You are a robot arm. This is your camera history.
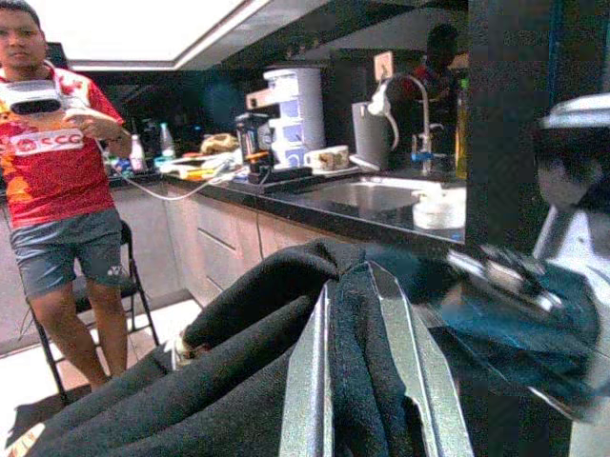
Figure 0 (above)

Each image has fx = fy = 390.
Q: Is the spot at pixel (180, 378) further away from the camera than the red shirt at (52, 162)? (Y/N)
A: N
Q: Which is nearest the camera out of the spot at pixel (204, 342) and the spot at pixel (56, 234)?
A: the spot at pixel (204, 342)
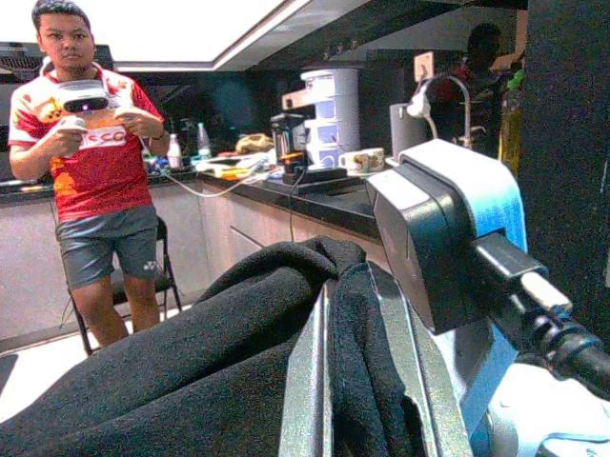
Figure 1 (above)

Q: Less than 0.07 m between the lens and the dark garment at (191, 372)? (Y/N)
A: N
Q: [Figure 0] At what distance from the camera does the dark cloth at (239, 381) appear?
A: 0.107 m
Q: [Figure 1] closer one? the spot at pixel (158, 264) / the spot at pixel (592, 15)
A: the spot at pixel (592, 15)
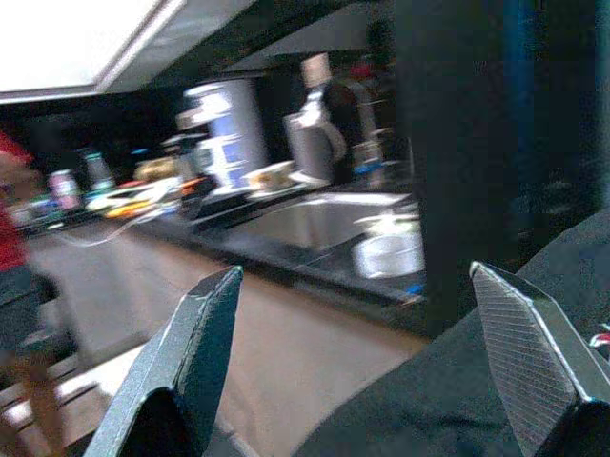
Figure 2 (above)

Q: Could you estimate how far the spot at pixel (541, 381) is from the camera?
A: 0.072 m
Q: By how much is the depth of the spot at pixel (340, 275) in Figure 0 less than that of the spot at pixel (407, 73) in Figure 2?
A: 0.202 m
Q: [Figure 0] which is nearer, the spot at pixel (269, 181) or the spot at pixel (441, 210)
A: the spot at pixel (441, 210)
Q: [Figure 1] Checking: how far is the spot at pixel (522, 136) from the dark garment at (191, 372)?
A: 0.465 m
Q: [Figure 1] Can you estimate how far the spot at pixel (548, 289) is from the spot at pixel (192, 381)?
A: 0.090 m
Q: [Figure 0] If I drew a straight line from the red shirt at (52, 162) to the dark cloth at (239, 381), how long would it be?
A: 1.440 m
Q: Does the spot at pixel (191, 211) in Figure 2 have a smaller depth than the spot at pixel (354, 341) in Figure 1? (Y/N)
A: N
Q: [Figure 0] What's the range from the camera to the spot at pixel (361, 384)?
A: 0.071 m
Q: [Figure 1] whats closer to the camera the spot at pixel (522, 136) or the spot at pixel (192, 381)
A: the spot at pixel (192, 381)
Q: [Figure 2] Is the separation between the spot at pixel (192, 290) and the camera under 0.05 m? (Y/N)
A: N
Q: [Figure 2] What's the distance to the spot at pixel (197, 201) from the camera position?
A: 1.034 m
